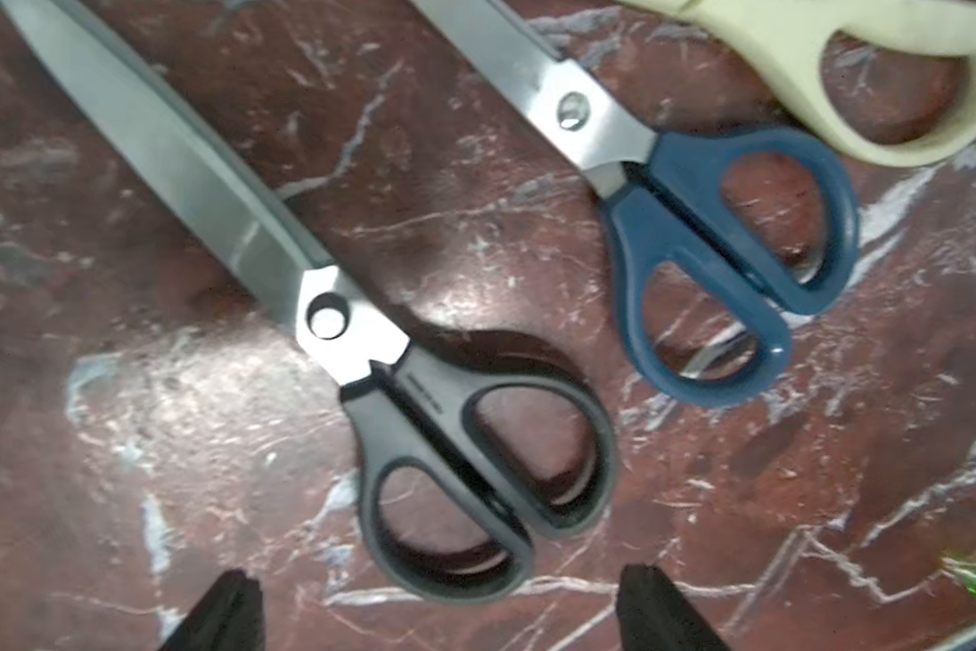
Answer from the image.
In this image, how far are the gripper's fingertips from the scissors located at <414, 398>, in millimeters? I'd put it at 45 mm.
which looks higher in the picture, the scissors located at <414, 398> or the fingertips The scissors located at <414, 398> is higher in the picture.
